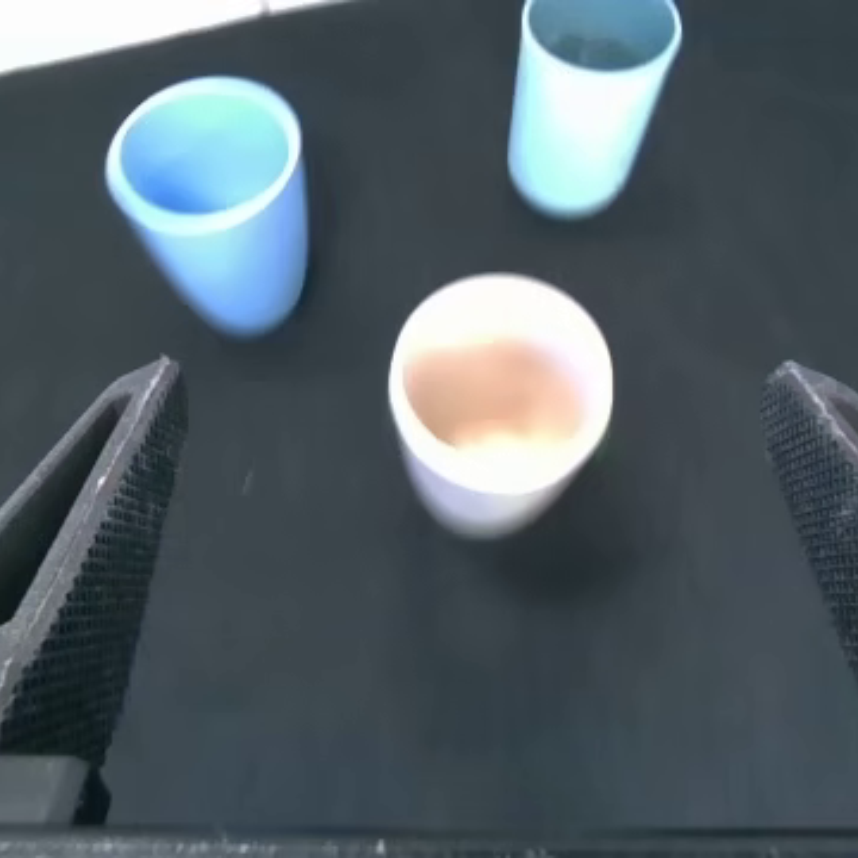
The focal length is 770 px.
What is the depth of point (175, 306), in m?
0.414
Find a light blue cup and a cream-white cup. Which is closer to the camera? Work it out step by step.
Light blue cup: at (203, 163), depth: about 36.2 cm
Cream-white cup: at (482, 492), depth: about 27.1 cm
Depths: 27.1 < 36.2
Answer: cream-white cup
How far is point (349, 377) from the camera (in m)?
0.391
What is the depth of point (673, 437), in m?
0.366
